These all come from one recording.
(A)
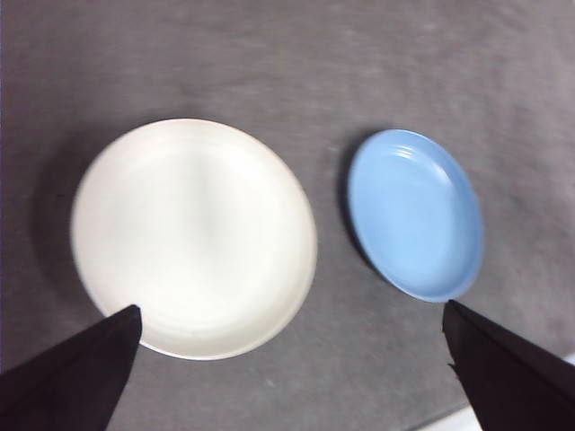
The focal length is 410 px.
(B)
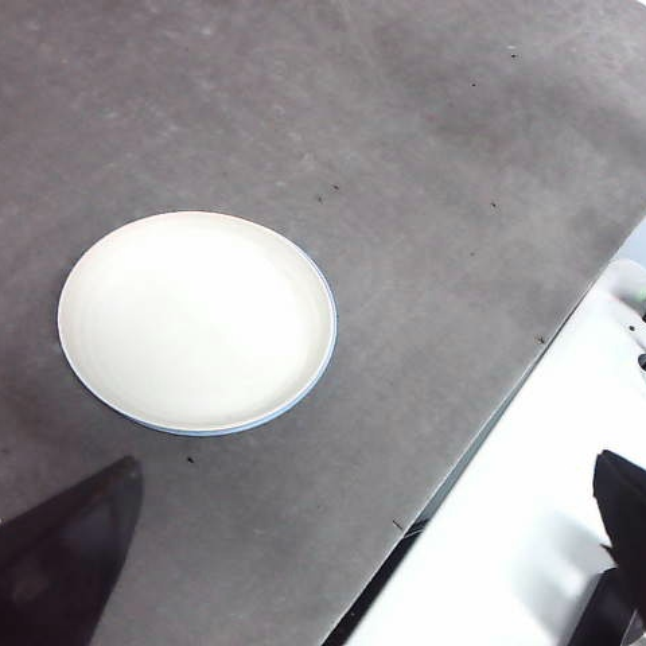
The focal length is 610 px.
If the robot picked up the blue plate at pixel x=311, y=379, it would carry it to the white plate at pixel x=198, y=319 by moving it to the left in the frame.
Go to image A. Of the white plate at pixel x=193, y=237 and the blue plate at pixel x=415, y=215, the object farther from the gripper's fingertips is the blue plate.
